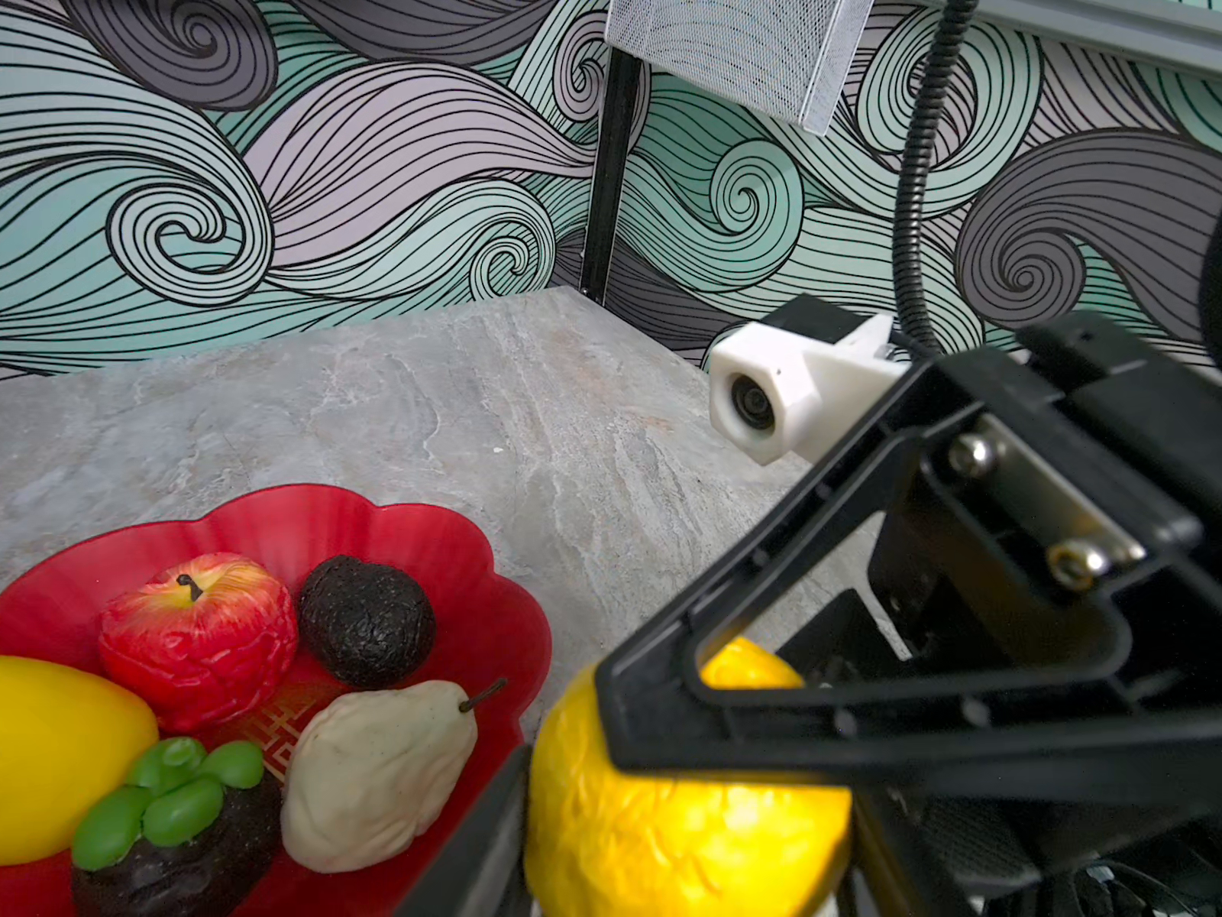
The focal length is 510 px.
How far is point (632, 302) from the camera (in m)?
0.815
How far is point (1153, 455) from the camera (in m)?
0.073
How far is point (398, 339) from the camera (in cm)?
55.9
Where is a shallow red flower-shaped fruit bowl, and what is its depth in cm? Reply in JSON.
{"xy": [302, 523], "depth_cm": 31.4}
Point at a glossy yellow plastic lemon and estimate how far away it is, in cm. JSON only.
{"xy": [638, 845], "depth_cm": 6.6}
